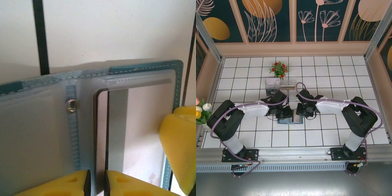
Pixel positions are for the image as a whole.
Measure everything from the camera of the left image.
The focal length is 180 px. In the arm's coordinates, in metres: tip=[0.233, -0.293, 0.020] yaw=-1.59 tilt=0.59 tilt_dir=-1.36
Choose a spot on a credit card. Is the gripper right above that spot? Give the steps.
Credit card: pixel (137, 129)
Going straight down, the gripper lands at: (97, 178)
Offset right in the picture ≈ 0.027 m
Offset up in the picture ≈ 0.021 m
Picture right, in the arm's axes = (cos(yaw), sin(yaw)) = (cos(-1.59), sin(-1.59)) = (-0.019, -1.000)
Picture up, in the arm's axes = (-sin(yaw), cos(yaw)) = (1.000, -0.019)
Move = offset right × picture right + offset up × picture up = 0.027 × (-0.019, -1.000) + 0.021 × (1.000, -0.019) = (0.020, -0.027) m
Goal = tip + move = (0.233, -0.293) + (0.020, -0.027) = (0.253, -0.320) m
Length of the move = √(0.020² + (-0.027)²) = 0.034 m
Lined up (within 0.02 m)? 0.034 ≥ 0.02, so no
